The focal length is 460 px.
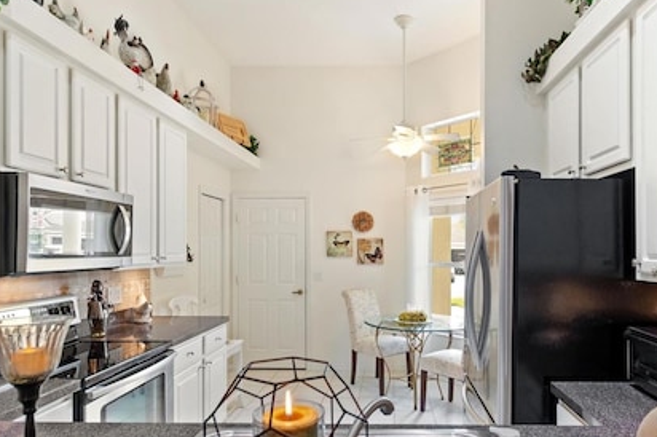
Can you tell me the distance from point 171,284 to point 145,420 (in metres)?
1.70

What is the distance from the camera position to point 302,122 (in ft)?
17.1

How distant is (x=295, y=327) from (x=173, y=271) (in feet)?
5.45

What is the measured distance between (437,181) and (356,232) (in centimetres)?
106

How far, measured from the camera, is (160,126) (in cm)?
329

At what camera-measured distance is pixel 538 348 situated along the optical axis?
186 centimetres

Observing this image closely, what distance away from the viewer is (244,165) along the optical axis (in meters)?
5.02

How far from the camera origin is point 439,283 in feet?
15.0

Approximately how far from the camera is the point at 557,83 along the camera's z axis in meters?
2.54

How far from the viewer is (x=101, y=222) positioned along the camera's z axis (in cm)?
253

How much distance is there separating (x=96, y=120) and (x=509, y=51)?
239 centimetres

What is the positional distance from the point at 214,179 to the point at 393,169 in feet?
6.10

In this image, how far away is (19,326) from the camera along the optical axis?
2.37 ft

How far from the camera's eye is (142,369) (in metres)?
2.24

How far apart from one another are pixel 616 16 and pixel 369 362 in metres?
3.94

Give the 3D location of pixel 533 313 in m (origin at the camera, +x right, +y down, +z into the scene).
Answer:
(0.88, 0.41, 1.87)

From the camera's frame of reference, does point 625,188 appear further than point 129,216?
No

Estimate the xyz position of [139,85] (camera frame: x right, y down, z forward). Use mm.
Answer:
(-1101, -780, 2906)

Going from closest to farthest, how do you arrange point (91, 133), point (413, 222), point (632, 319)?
point (632, 319)
point (91, 133)
point (413, 222)

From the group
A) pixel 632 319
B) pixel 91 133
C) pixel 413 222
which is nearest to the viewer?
pixel 632 319

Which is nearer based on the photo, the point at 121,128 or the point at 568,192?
the point at 568,192

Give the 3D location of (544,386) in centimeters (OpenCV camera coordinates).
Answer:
(92, 72, 185)

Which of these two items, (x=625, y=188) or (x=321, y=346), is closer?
(x=625, y=188)
